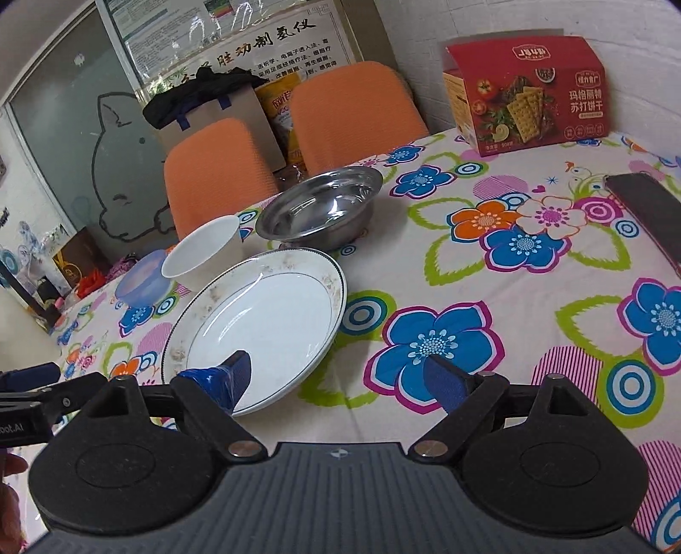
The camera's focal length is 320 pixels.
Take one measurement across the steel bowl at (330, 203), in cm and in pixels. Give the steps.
Real span ≈ 12.2 cm
Edge pixels: (261, 236), (378, 192)
Span in pixels = √((378 - 261)² + (236 - 192)²) = 125 px
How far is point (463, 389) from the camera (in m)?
0.094
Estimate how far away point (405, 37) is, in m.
0.890
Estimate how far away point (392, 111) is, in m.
0.833
